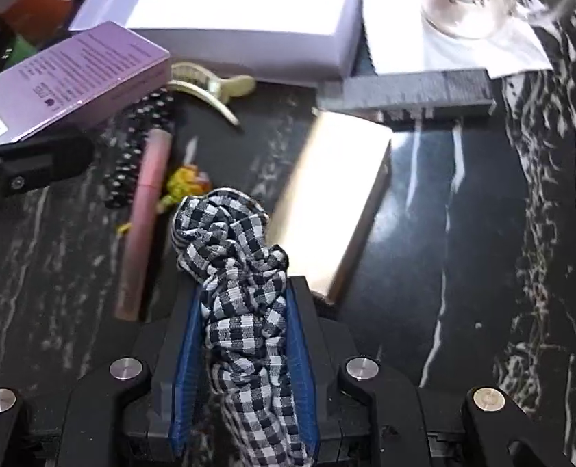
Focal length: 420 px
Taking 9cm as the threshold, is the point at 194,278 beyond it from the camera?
yes
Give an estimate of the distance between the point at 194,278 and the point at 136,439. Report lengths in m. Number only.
0.057
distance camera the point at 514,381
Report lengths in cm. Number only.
21.0
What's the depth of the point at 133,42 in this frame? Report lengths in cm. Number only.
15.6
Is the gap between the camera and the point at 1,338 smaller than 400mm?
yes
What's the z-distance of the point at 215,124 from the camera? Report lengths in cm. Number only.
29.1
